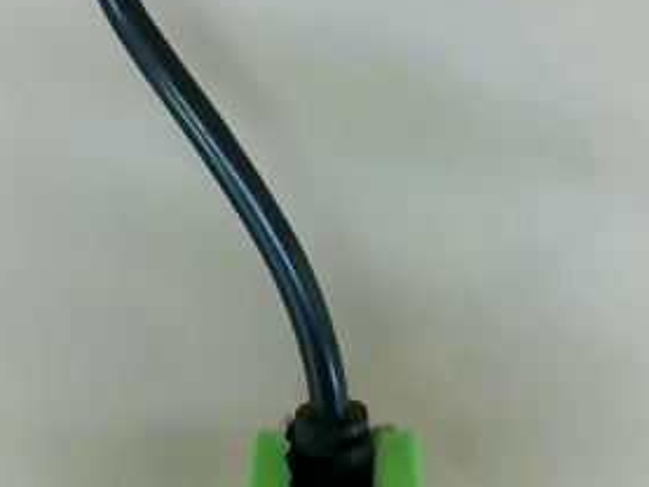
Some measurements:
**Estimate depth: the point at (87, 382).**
19.9cm

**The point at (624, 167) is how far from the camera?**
19.4cm

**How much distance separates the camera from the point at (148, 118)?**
18.9cm

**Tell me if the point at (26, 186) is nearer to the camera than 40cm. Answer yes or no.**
yes

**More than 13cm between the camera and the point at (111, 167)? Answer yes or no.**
yes

